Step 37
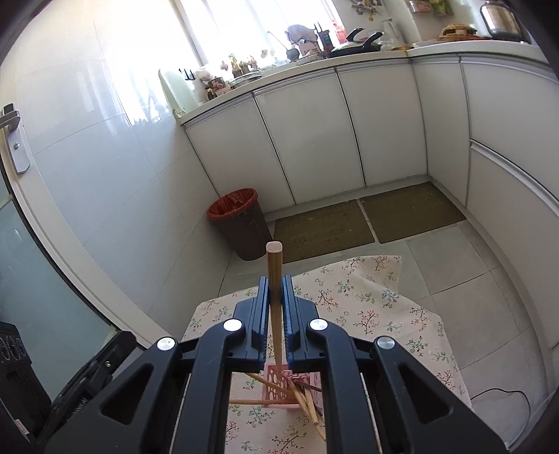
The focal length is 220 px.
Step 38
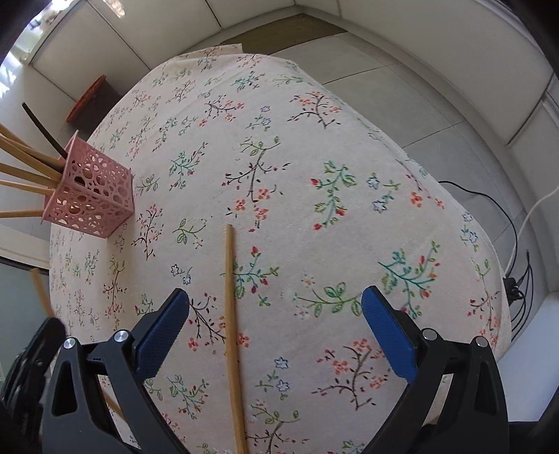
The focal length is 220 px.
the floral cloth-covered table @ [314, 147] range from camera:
16.1 cm
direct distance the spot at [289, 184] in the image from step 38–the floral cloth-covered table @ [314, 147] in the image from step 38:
3.8 cm
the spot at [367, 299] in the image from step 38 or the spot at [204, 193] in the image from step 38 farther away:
The spot at [204, 193] in the image from step 38
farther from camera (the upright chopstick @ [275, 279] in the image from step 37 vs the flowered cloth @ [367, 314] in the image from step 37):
The flowered cloth
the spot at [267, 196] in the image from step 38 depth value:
16.1 cm
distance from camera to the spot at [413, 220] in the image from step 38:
12.6 cm
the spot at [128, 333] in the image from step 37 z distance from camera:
13.5 cm
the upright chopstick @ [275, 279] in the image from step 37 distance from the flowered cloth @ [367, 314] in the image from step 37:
37.2 cm
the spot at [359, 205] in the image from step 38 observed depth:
14.0 cm
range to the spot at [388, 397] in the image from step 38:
9.9 cm
